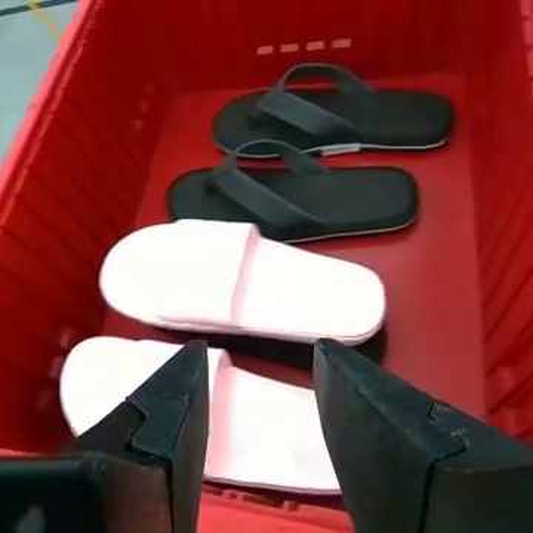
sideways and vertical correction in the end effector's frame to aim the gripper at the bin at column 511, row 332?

8.3 inches to the right and 4.3 inches down.

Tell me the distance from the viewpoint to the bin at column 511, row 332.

14.1 inches.

